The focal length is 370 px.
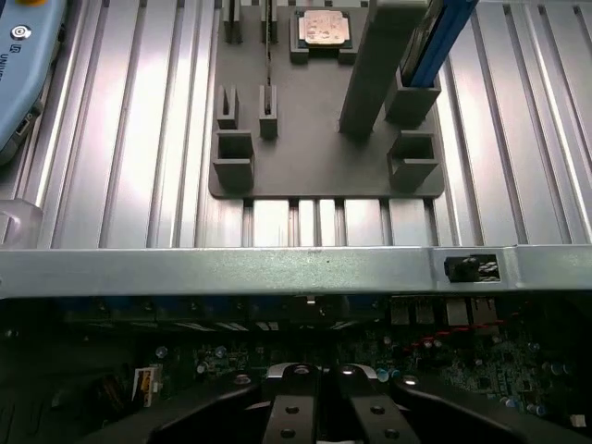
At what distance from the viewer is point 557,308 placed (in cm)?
25.7

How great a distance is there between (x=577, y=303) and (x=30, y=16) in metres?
0.489

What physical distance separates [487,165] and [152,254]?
0.319 meters

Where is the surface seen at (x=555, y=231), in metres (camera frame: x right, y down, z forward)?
(0.229, 0.004, 0.317)

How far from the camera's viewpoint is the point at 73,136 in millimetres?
333

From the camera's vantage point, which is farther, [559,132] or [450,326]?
[559,132]

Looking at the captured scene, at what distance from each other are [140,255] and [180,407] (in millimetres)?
58

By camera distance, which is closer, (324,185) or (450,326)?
(450,326)

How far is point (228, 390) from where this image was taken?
9.6 centimetres

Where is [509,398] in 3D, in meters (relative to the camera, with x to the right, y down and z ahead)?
(0.151, 0.121, 0.253)

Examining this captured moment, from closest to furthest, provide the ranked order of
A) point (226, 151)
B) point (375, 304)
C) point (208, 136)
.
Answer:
point (375, 304), point (226, 151), point (208, 136)

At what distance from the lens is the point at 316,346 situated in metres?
0.262

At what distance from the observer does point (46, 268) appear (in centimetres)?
12.4

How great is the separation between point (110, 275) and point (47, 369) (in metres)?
0.075

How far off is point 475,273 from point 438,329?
0.480ft

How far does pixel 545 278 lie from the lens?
0.423ft

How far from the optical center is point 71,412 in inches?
7.04

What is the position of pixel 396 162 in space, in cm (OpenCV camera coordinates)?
(8.8, -5.6, 31.5)

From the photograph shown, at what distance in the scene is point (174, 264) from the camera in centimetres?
12.6

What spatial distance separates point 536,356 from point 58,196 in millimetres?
403

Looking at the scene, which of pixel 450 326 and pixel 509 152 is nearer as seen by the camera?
pixel 450 326

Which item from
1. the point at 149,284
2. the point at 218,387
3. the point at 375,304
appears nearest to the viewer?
the point at 218,387

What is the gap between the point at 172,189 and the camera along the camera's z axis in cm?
32.0
